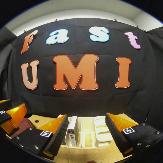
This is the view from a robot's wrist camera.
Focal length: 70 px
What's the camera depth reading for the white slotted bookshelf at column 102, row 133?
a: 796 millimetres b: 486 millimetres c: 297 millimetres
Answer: c: 297 millimetres
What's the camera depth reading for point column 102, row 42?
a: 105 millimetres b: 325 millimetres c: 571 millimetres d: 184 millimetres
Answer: c: 571 millimetres
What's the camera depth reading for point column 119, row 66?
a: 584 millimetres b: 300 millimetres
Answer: a: 584 millimetres
